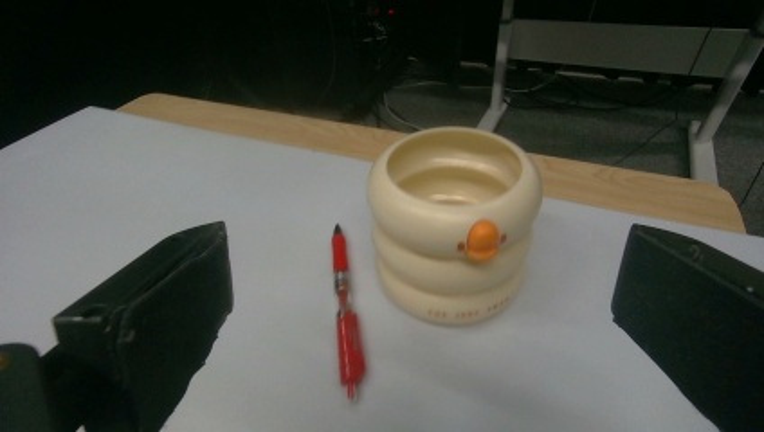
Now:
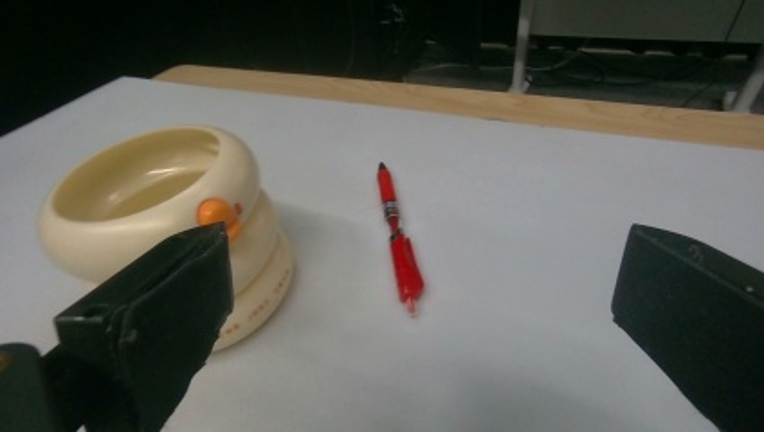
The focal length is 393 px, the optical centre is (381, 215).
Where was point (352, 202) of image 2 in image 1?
[305, 268]
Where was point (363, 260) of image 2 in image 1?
[310, 335]
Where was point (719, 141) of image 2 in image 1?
[662, 208]
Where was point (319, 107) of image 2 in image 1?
[284, 154]
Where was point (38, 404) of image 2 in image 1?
on the gripper
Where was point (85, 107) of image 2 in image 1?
[46, 140]
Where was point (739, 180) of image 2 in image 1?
hidden
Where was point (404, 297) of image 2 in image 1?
[345, 382]
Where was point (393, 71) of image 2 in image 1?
[375, 87]
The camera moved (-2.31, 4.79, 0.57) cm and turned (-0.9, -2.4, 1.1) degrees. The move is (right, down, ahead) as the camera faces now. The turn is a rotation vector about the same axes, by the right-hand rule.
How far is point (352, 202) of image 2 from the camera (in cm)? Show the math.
In image 1: (305, 268)
Lens distortion: small
Corrected for the turn = (305, 268) rotated by (0.9, 2.4, -1.1) degrees = (323, 263)
Disparity in y = 263 - 202 = 61 px
Pixels from centre = 263 - 215 = 48 px
Depth = (focal length × move down - pixels from centre × move ahead) / disparity = (393 × 4.79 - 48 × 0.57) / 61 = (1882.47 - 27.36) / 61 = 1855.11 / 61 = 30.4 cm
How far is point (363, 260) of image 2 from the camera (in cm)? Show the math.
In image 1: (310, 335)
Lens distortion: small
Corrected for the turn = (310, 335) rotated by (0.9, 2.4, -1.1) degrees = (329, 329)
Disparity in y = 329 - 260 = 69 px
Pixels from centre = 329 - 215 = 114 px
Depth = (focal length × move down - pixels from centre × move ahead) / disparity = (393 × 4.79 - 114 × 0.57) / 69 = (1882.47 - 64.98) / 69 = 1817.49 / 69 = 26.3 cm
